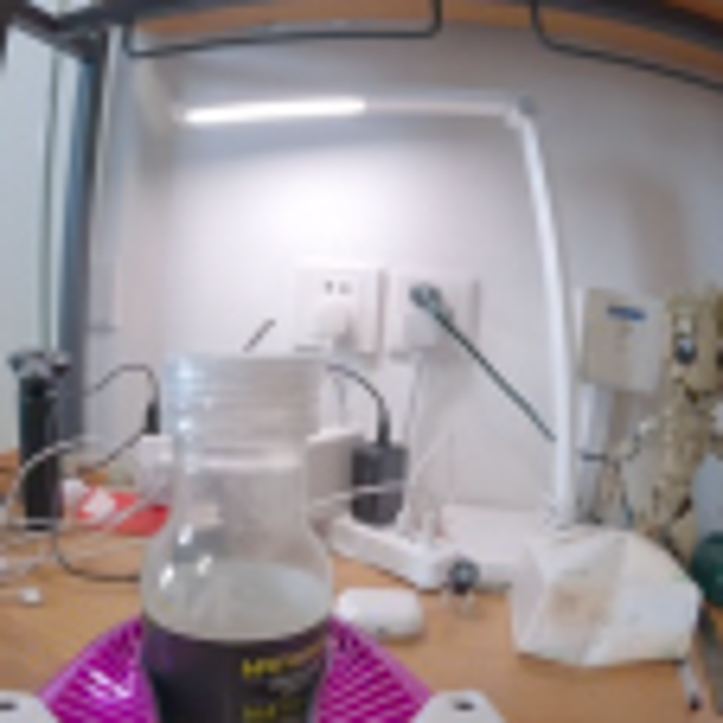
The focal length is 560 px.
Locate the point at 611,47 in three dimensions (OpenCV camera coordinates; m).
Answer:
(0.286, -0.323, 0.470)

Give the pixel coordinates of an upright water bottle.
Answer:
(239,649)

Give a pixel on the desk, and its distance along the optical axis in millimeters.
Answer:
(534, 700), 276 millimeters

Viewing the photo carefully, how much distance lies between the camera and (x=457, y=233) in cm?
53.7

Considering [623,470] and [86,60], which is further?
[86,60]

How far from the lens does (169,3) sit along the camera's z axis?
0.425m

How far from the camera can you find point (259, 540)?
105mm

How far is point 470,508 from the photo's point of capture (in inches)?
21.25

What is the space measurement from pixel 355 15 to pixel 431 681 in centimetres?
57.3

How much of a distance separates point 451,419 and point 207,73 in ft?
1.494

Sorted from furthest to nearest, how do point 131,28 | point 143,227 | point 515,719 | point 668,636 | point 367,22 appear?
1. point 143,227
2. point 367,22
3. point 131,28
4. point 668,636
5. point 515,719

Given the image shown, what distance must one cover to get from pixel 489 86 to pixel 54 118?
50.9cm

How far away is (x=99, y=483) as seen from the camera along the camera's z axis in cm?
53.6

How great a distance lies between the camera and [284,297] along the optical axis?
56.3cm

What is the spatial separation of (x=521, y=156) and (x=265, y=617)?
52.7 centimetres

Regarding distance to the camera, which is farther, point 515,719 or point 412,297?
point 412,297

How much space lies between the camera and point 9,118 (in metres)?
0.603

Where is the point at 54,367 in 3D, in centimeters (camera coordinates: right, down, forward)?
(-24.7, 0.3, 40.5)

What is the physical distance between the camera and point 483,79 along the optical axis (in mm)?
519
